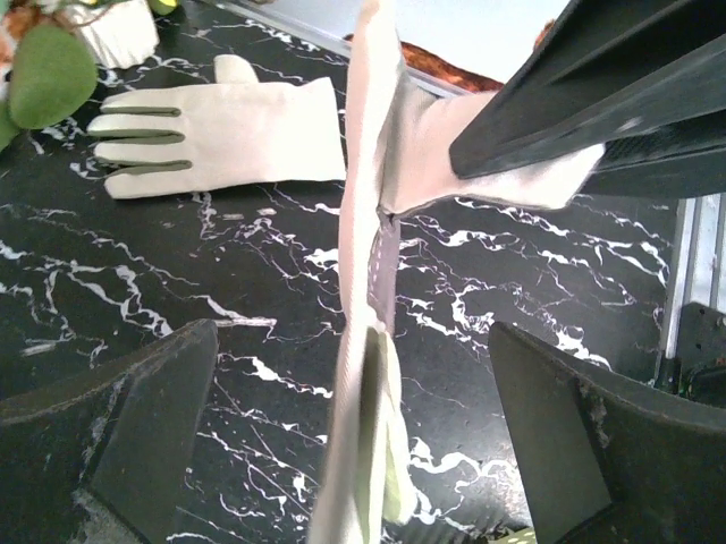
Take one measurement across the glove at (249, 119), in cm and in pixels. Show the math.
Physical size ≈ 25.5 cm
Opposite edges: (92, 134), (336, 112)
Size in pixels = √((336 - 92)² + (134 - 112)²) = 245 px
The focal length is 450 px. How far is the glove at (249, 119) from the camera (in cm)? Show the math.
Distance = focal length · physical size / size in pixels = 450 · 25.5 / 245 = 46.8 cm
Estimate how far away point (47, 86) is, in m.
0.440
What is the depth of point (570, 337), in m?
0.448
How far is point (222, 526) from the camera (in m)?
0.354
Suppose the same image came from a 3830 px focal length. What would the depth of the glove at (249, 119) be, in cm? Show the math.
Distance = focal length · physical size / size in pixels = 3830 · 25.5 / 245 = 398.6 cm
